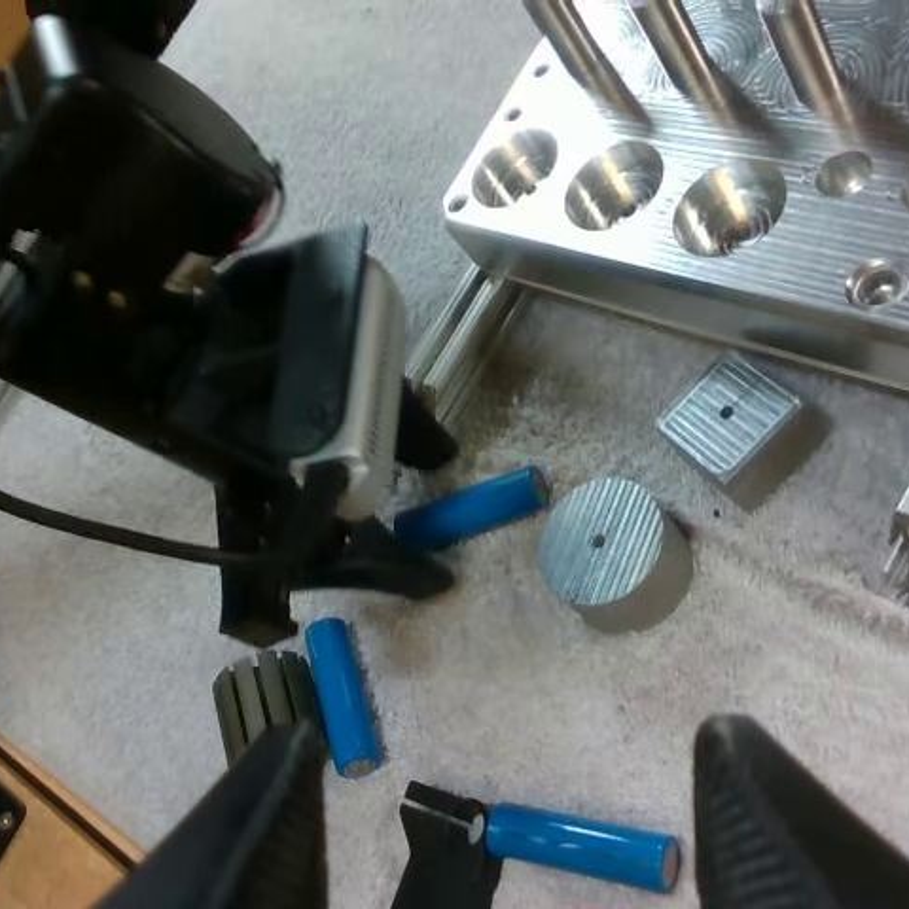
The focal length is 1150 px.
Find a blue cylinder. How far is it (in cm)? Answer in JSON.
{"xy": [614, 853], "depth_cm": 37.3}
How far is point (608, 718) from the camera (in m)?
0.411
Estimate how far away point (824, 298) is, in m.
0.371
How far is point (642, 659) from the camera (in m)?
0.413
